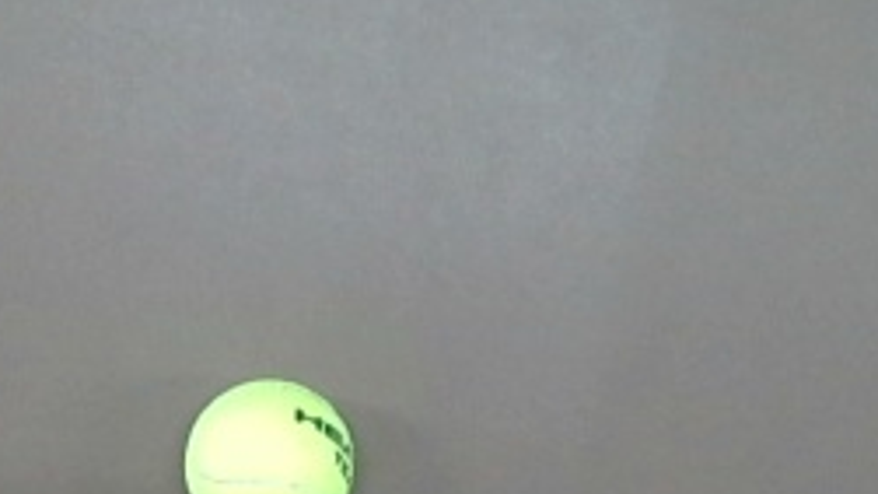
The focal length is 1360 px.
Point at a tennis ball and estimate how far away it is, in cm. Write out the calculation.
Pixel: (271, 439)
Edges: (187, 464), (351, 464)
Size in the image = 351 - 187 = 164 px
Actual size ~ 6.3 cm
Depth = focal length * actual size / size in the image = 1360 * 6.3 / 164 = 52.2 cm
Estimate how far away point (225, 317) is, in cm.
56.0
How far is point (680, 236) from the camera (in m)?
0.543
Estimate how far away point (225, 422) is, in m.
0.518
